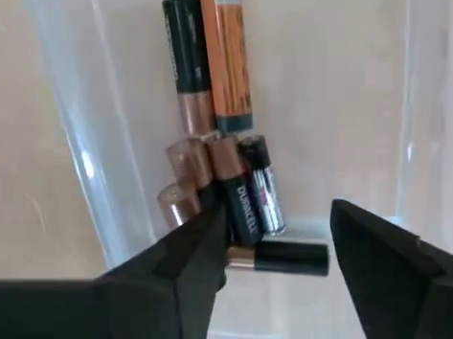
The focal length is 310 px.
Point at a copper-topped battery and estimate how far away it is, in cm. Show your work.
Position in the image: (177, 198)
Edges: (162, 210), (197, 196)
Apparent span = √((197 - 162)² + (210 - 196)²) = 38 px
Real span ≈ 1.5 cm
Distance from the camera = focal length × real span / apparent span = 310 × 1.5 / 38 = 12.2 cm
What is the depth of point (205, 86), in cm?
11.9
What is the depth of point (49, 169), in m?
0.127
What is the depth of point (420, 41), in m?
0.188
